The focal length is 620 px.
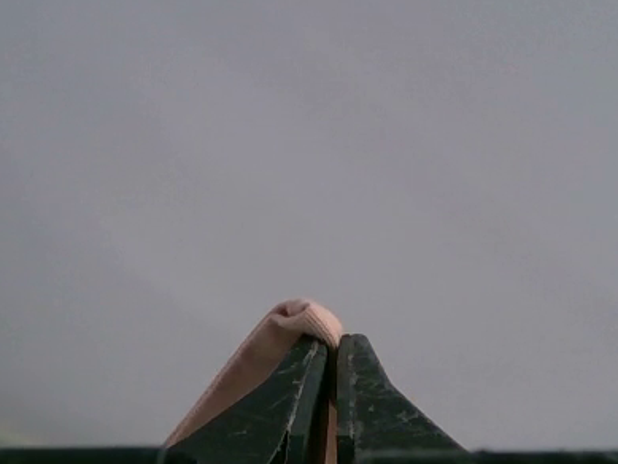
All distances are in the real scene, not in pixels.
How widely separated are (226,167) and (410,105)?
17.4 centimetres

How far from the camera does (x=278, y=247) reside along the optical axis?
0.624 metres

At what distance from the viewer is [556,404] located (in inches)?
29.16

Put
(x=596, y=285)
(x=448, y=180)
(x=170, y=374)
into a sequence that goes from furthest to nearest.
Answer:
(x=170, y=374)
(x=596, y=285)
(x=448, y=180)

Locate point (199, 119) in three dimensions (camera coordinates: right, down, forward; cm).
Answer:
(-9.4, -9.6, 55.4)

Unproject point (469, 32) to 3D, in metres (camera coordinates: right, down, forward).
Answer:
(0.130, -0.161, 0.504)

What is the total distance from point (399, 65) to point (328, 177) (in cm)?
11.9

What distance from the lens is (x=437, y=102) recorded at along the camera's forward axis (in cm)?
53.8

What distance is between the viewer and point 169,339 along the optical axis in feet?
2.281

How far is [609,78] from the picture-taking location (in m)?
0.521

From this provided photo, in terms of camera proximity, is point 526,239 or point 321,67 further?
point 526,239

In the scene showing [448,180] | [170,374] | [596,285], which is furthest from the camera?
[170,374]

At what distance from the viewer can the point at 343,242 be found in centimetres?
61.8

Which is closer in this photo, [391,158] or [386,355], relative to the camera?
[391,158]

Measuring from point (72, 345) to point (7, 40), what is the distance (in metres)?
0.331

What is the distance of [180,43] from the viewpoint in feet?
1.701

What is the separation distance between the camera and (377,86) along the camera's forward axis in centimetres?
53.2

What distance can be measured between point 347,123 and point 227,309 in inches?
9.62

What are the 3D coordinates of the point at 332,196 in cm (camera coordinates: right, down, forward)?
(2.3, -3.3, 59.1)

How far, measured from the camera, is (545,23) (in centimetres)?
49.9

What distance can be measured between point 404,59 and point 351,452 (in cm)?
48.0

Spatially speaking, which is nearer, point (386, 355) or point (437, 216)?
point (437, 216)

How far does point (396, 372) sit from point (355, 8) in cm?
40.9
